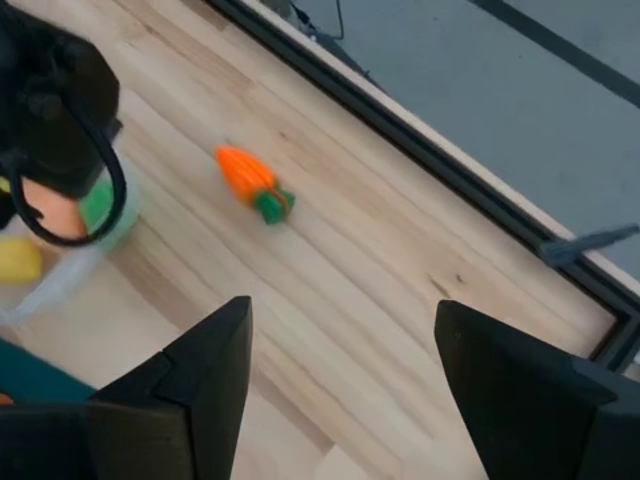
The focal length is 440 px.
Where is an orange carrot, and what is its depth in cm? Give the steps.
Pixel: (252, 183)
Endpoints: (237, 197), (267, 167)
Size in pixels = sqrt((267 - 237)^2 + (197 - 167)^2) = 42 px
Physical size: about 4.0 cm
Distance from the camera = focal length * physical size / size in pixels = 440 * 4.0 / 42 = 41.9 cm
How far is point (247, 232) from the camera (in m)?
0.423
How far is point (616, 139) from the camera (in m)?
1.289
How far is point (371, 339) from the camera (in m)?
0.391
